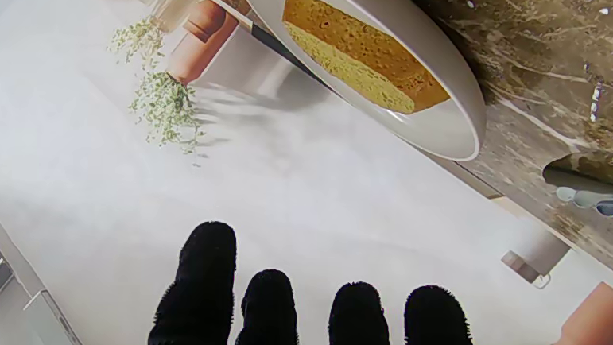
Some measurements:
Which is closer to where the photo was taken from, point (453, 92) or point (184, 11)?
Point (453, 92).
Is the separation between point (295, 156) and the camera under 1.3 m?
Yep.
Point (556, 332) is how far from point (344, 190)? A rough figure will do.
0.34 m.
